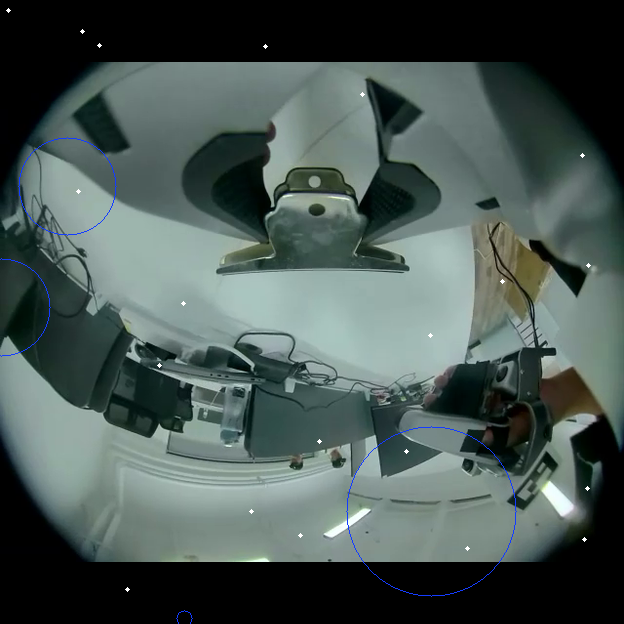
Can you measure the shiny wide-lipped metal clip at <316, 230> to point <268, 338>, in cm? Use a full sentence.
A string stretched from the shiny wide-lipped metal clip at <316, 230> to point <268, 338> would measure 27.6 cm.

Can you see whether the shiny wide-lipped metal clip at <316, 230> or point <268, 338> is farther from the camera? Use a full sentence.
When the shiny wide-lipped metal clip at <316, 230> and point <268, 338> are compared by camera distance, the farther is point <268, 338>.

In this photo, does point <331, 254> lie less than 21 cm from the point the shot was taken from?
yes

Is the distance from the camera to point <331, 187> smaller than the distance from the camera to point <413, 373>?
yes

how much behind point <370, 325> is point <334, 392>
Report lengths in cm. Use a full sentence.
With point <370, 325> set to zero depth, point <334, 392> sits at 32.7 cm.

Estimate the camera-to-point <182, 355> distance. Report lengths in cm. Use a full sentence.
Point <182, 355> sits 26.2 cm from the camera.

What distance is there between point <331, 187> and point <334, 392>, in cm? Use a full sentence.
The distance of point <331, 187> from point <334, 392> is about 70.6 cm.

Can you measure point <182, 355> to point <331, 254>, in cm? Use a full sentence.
A string stretched from point <182, 355> to point <331, 254> would measure 37.0 cm.

